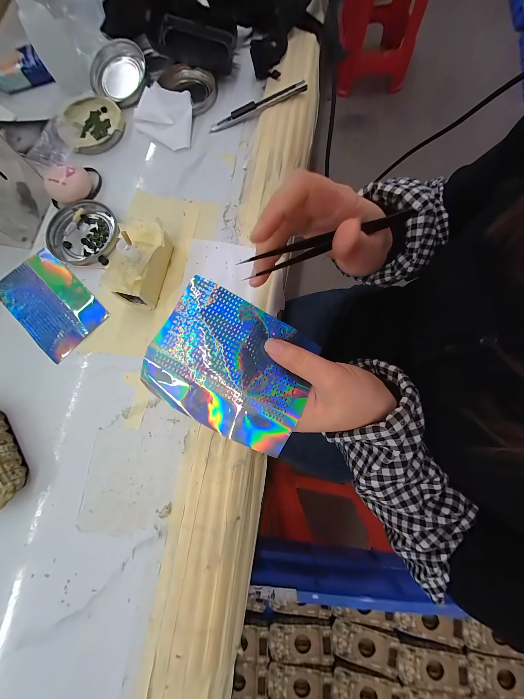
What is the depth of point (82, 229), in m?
0.255
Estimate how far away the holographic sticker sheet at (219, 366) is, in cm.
17.3
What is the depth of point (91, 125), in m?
0.279
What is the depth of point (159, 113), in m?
0.279
